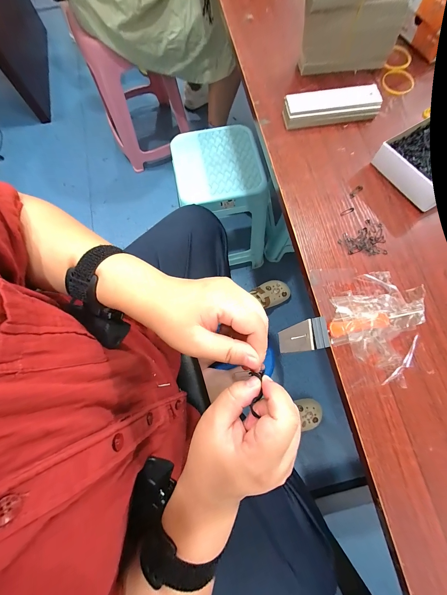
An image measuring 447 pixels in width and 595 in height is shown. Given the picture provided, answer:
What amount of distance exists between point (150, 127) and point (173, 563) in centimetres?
175.6

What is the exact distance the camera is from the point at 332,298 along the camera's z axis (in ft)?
0.864

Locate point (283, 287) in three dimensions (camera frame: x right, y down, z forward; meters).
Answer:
(0.250, -0.043, 0.977)

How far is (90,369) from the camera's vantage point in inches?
7.71

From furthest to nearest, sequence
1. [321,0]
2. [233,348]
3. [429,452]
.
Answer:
[321,0] → [429,452] → [233,348]

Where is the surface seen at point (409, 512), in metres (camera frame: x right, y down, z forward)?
(0.168, 0.194, 0.212)

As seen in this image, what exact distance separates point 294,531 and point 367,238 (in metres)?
0.406

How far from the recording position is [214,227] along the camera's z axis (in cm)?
42.1

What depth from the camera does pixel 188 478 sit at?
193mm

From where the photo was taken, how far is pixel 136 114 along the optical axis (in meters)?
1.399

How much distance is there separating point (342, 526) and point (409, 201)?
1.203 m

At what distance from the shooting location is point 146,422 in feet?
0.842

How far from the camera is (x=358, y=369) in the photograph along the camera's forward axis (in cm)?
24.2

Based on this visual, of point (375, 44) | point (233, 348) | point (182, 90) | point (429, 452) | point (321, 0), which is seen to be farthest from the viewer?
point (182, 90)

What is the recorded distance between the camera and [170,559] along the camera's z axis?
19.5cm

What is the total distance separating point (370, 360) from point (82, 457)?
0.267 meters

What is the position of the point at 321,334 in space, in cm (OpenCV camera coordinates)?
(10.0, 3.8, 24.2)

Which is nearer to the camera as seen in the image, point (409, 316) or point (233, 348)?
point (233, 348)

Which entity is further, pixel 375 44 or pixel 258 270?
pixel 258 270

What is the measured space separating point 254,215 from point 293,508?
0.680m

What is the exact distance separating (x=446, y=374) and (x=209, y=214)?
0.386 metres

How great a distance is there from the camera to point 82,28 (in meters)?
0.745

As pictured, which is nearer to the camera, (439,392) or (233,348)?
(233,348)
